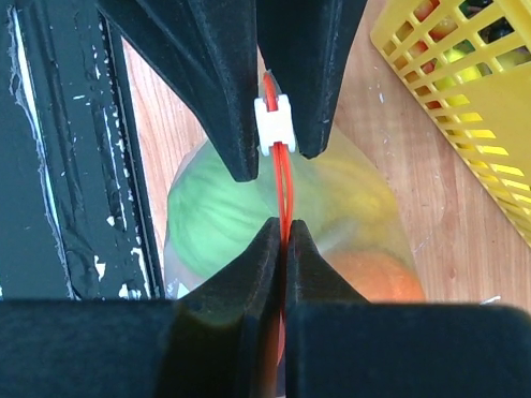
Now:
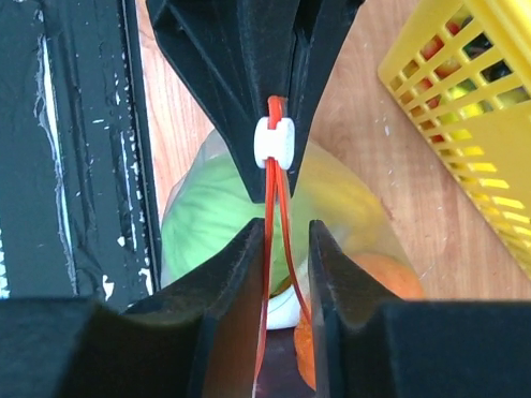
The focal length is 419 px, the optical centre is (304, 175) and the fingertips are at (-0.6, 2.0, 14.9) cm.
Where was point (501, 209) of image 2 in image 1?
[500, 177]
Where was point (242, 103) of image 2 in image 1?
[205, 67]
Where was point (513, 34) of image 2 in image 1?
out of view
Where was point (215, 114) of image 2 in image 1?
[177, 82]
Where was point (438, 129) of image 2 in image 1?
[434, 95]
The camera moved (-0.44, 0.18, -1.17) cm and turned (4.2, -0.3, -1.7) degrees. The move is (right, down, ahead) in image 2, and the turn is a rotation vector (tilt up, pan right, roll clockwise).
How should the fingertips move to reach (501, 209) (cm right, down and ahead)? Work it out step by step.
Same point in image 1: (500, 177)
Lens distortion: small
With the camera's turn undone = (500, 177) rotated by (-4.2, 0.3, 1.7) degrees = (503, 214)
Disparity in y = 214 - 209 = 5 px, too small to triangulate
Depth ~ 32.3 cm
Right of the camera = (x - centre x) * depth / focal length = (501 - 304) * 32.3 / 419 = 15.2 cm
Down from the camera = (y - centre y) * depth / focal length = (209 - 175) * 32.3 / 419 = 2.6 cm
From the fingertips = (right, down, depth) - fingertips = (15.2, 2.6, 32.3) - (-0.6, 2.0, 14.9) = (15.8, 0.6, 17.4) cm
Between the fingers? no
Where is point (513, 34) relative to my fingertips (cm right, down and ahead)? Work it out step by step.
Same point in image 1: out of view, so can't triangulate
Depth ~ 14.9 cm
Right of the camera = (x - centre x) * depth / focal length = (513 - 304) * 14.9 / 419 = 7.4 cm
Down from the camera = (y - centre y) * depth / focal length = (34 - 175) * 14.9 / 419 = -5.0 cm
From the fingertips = (right, down, depth) - fingertips = (7.4, -5.0, 14.9) - (-0.6, 2.0, 14.9) = (8.0, -7.0, 0.0) cm
Between the fingers? no
